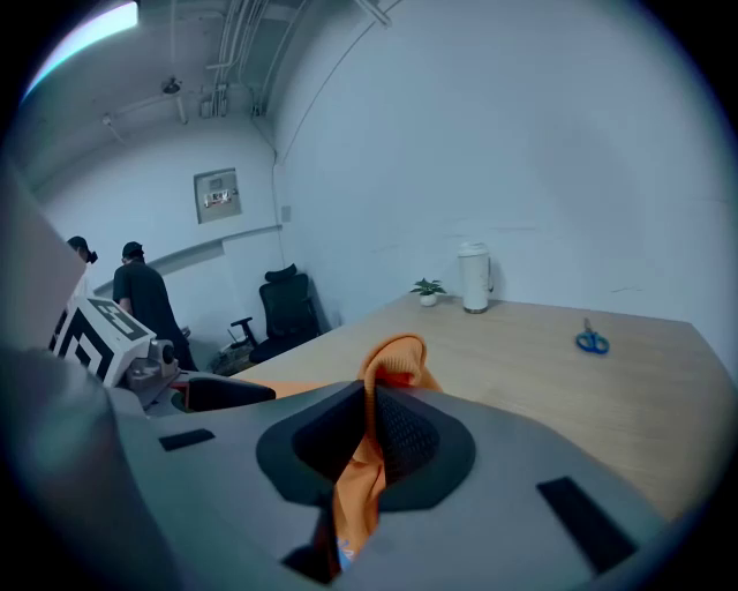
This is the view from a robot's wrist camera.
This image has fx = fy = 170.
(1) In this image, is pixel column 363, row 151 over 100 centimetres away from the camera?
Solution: no
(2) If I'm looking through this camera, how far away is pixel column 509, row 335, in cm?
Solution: 31 centimetres
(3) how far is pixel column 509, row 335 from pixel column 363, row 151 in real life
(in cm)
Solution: 89 centimetres
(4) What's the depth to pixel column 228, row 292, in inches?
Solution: 58 inches
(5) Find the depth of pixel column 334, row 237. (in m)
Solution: 1.10 metres
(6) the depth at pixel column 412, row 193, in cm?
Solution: 59 centimetres
